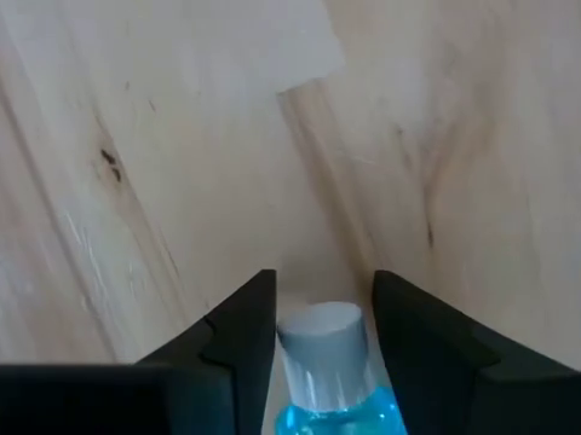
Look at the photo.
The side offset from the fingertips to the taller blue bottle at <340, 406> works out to 0.1 inches to the right.
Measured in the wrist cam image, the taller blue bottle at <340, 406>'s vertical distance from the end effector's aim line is 0.9 inches down.
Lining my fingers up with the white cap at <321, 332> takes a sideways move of 0.1 inches to the left.
